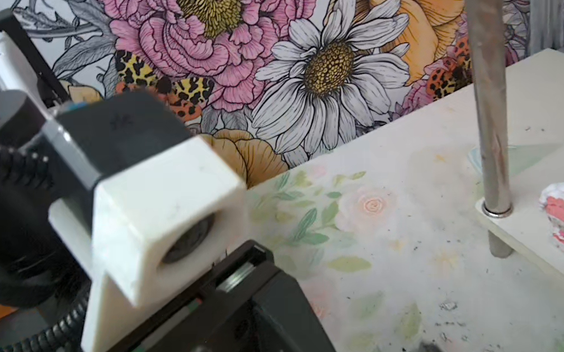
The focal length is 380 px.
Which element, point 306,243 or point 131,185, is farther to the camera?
point 306,243

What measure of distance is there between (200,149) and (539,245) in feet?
1.191

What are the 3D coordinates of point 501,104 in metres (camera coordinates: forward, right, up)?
(0.315, 0.195, 0.059)

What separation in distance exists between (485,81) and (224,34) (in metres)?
0.441

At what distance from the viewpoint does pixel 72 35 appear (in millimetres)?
585

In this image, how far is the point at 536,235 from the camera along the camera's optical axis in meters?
0.349

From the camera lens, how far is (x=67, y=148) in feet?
0.308

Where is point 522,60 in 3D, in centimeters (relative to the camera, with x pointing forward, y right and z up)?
(69.3, 47.7, 21.5)

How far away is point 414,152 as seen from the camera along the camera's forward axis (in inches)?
24.16

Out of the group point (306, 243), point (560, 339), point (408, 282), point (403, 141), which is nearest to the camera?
point (560, 339)

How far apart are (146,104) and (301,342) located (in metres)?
0.096

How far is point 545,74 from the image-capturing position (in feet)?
2.084

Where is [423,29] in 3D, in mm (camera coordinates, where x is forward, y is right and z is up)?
(680, 270, 261)

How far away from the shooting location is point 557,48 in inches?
28.24

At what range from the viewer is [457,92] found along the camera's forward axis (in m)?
0.695

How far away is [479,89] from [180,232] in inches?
11.91

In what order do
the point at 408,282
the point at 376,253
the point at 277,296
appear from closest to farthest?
the point at 277,296, the point at 408,282, the point at 376,253

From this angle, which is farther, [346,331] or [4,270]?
[346,331]

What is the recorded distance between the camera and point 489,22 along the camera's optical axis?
0.913ft

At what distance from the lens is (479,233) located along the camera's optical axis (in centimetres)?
45.4

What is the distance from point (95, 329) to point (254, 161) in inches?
24.53

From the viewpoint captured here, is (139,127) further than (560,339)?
No

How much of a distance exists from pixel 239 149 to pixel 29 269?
55.9 centimetres
